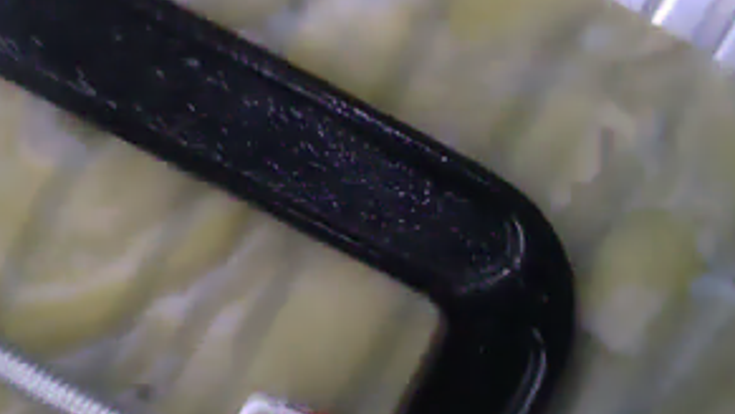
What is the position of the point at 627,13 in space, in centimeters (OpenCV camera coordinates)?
(9.3, -6.9, 42.2)

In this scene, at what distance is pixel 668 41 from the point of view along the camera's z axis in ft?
1.390

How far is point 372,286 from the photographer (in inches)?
16.78

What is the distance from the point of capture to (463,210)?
0.412 metres

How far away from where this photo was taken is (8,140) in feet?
1.376

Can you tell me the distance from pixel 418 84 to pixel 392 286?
7.5 cm

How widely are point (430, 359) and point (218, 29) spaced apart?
14.2 cm

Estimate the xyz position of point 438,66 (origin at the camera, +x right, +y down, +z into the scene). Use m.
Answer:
(0.026, -0.051, 0.422)

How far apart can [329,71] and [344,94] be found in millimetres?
16

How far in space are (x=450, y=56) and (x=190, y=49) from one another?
9.5 cm

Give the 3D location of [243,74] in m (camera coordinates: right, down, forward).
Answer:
(-0.044, -0.047, 0.408)

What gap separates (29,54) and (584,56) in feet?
0.658

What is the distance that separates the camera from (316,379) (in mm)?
428

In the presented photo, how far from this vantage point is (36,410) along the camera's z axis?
1.397 ft

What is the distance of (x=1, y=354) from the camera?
16.13 inches

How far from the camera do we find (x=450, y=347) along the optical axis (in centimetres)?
41.4

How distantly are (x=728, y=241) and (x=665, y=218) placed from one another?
0.024m

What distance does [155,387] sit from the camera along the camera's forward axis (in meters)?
0.426
